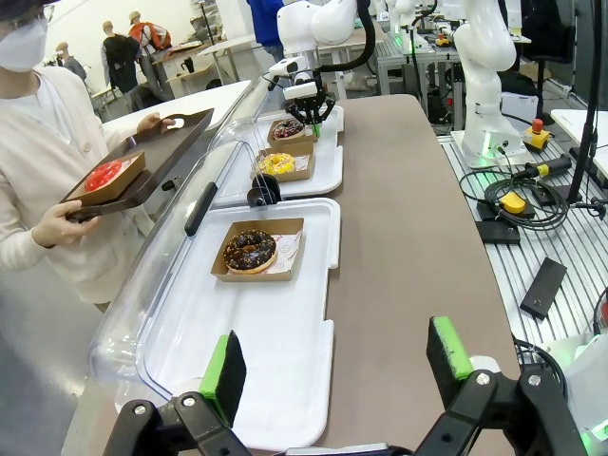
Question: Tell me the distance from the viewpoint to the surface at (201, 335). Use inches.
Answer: 19.6 inches

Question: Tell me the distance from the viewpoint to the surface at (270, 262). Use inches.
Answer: 22.2 inches

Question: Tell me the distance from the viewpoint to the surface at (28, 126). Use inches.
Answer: 20.6 inches

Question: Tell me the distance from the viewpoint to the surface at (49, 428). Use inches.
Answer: 47.6 inches

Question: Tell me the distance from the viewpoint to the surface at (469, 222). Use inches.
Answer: 22.3 inches

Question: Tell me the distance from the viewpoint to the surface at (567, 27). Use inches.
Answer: 69.7 inches

